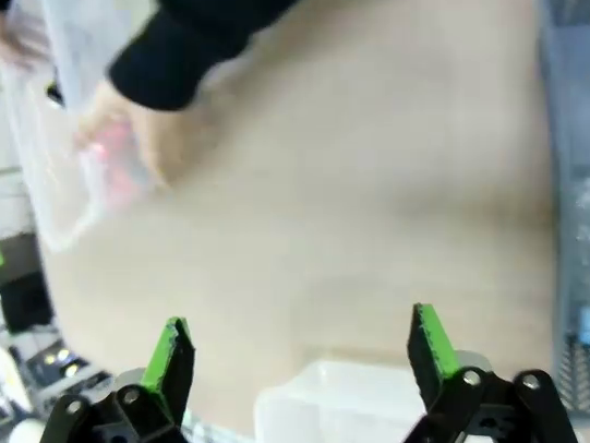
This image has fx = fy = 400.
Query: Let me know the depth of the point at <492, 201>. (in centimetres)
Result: About 32.7cm from the camera.
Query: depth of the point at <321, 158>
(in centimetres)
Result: The camera is 40.1cm from the point at <321, 158>.
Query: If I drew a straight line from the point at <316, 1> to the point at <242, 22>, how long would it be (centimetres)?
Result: About 14.2cm, straight-line.
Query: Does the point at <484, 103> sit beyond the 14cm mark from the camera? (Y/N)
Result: Y
